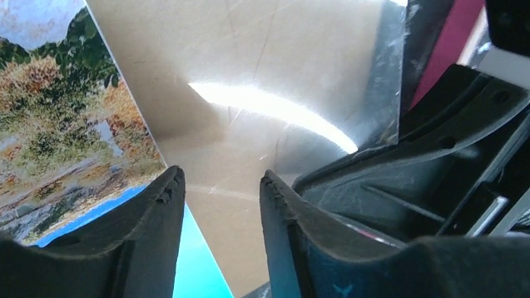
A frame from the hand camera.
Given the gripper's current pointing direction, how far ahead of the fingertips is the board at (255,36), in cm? 5cm forward.
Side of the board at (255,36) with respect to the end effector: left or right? Right, that's it.
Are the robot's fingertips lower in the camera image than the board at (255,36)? Yes.
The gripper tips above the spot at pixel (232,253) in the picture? Yes.
